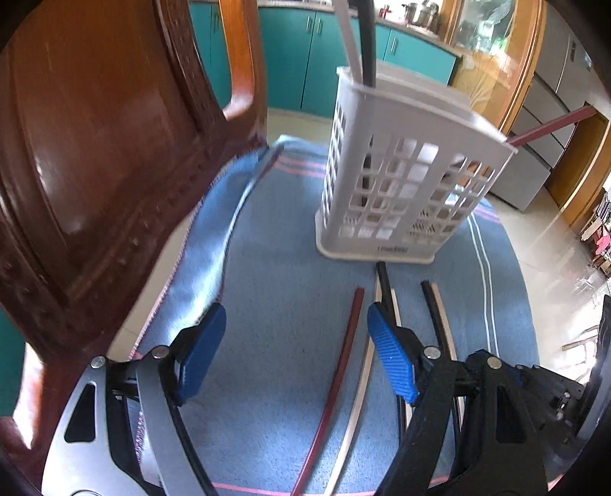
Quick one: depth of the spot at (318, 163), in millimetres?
about 301 millimetres
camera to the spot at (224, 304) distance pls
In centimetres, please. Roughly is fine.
about 18 centimetres
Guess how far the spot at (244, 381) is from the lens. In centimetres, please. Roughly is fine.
about 15 centimetres
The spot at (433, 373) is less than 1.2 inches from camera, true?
no
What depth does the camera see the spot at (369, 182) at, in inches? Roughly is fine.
about 6 inches
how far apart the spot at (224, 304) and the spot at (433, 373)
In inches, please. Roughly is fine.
about 6 inches
